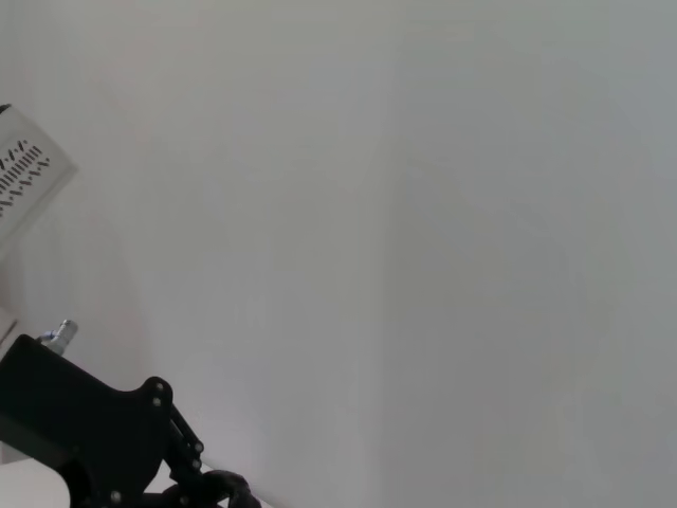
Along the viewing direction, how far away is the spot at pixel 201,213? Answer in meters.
0.672 m

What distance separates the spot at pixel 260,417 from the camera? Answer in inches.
25.5 in

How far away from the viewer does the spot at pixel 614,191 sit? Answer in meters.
0.365 m

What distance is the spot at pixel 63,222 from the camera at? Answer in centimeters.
92.0 cm

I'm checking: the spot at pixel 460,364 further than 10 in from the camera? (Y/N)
Y

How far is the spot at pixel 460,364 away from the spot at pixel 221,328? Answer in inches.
12.0 in

